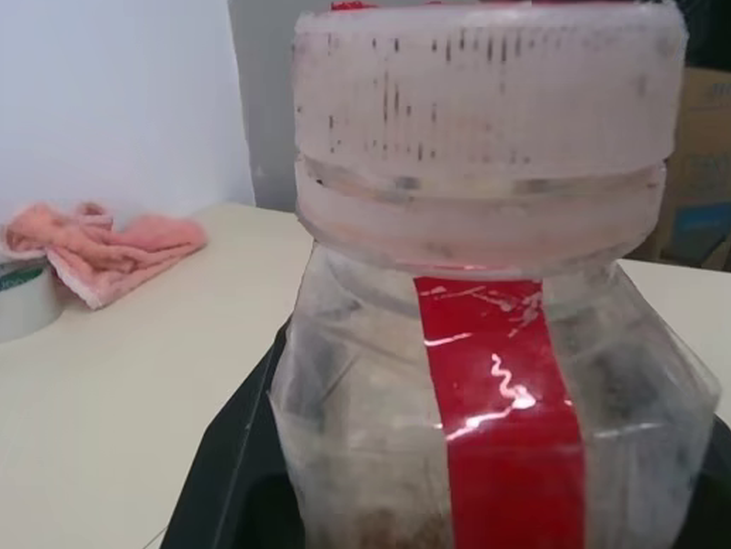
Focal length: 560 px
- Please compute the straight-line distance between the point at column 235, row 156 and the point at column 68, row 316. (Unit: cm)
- 38.7 cm
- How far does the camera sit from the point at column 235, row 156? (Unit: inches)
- 32.8 in
